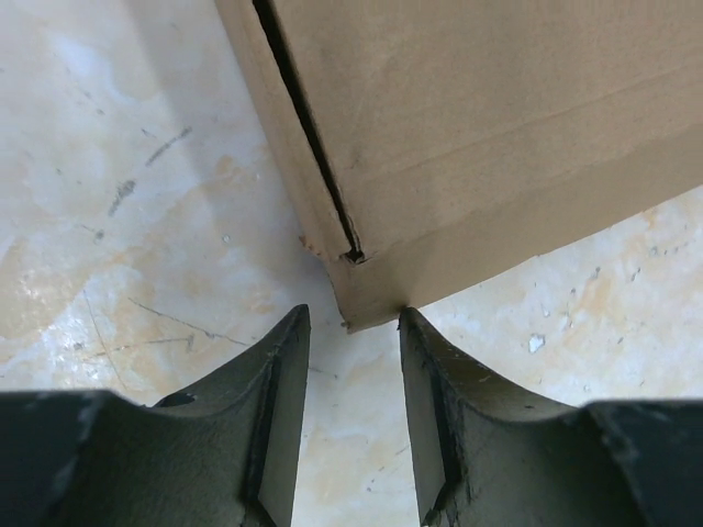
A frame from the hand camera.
Q: How do the spot at (302, 255) and the box at (494, 132) compare, which is closer to the camera?
A: box at (494, 132)
Q: Compare the depth of the spot at (197, 370) and the spot at (589, 107). Which is farther?
A: spot at (197, 370)
Q: The spot at (527, 395) and the spot at (656, 295): which is further from the camera?
A: spot at (656, 295)
Q: is the spot at (124, 346) behind the spot at (448, 338) depth-wise
(Y/N)
A: N
Q: Give the 3D distance separating the spot at (527, 395) and the box at (494, 132). Measure in centimeters. Number only.
A: 6.5
Q: Report the point-to-point distance between the spot at (448, 338) and the spot at (656, 295). Measure in centimeters. Number only.
A: 11.1
Q: how far away is the spot at (302, 255) from the spot at (589, 107)
Measure in centimeters. Number only.
A: 10.2
